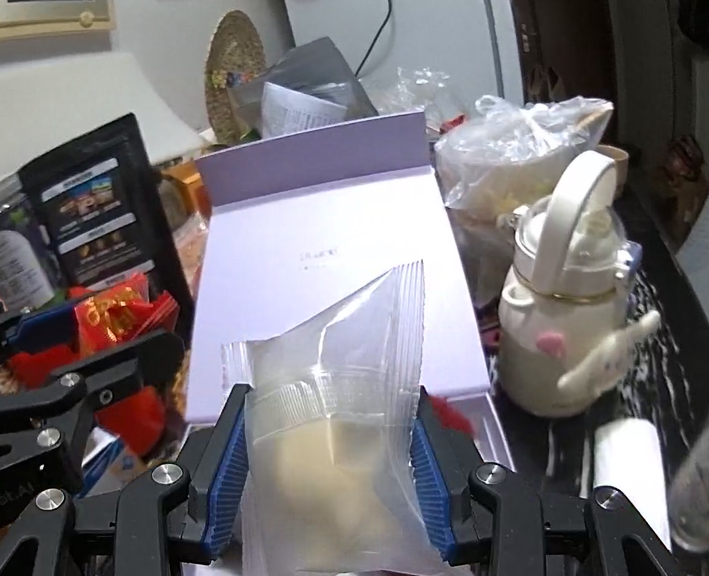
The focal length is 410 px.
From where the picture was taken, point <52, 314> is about 141 mm away.
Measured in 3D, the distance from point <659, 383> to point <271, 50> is 1022 mm.
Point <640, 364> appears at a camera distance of 306 mm.
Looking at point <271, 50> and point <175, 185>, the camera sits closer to point <175, 185>.
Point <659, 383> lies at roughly 282 mm from the camera.
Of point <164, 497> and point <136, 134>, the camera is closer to point <164, 497>.
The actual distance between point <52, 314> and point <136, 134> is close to 230 mm.
